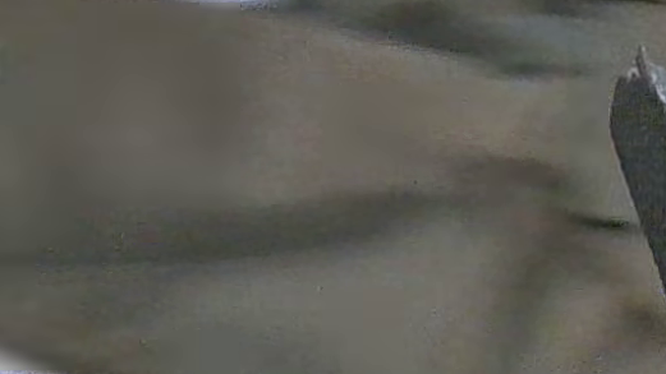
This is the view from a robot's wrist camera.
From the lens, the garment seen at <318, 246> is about 33.1 cm away.
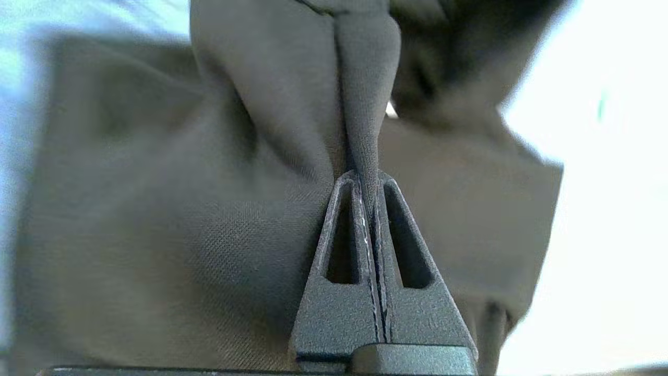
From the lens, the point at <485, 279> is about 36.3 cm away.
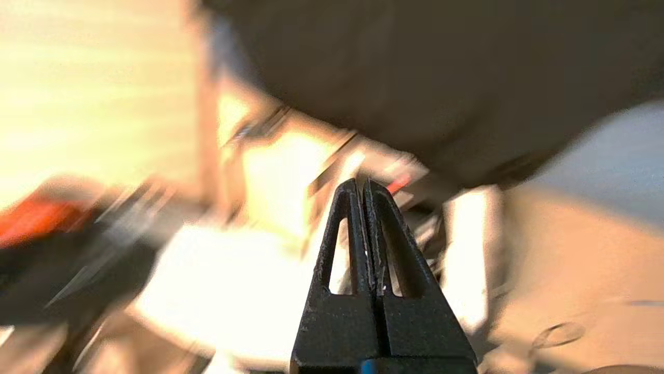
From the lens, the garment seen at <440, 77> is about 37.9 cm away.
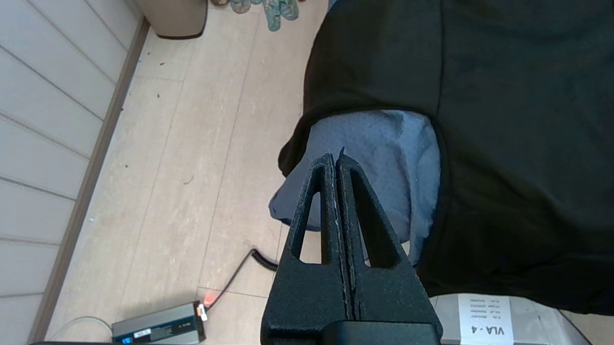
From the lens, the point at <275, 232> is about 96.4 cm away.
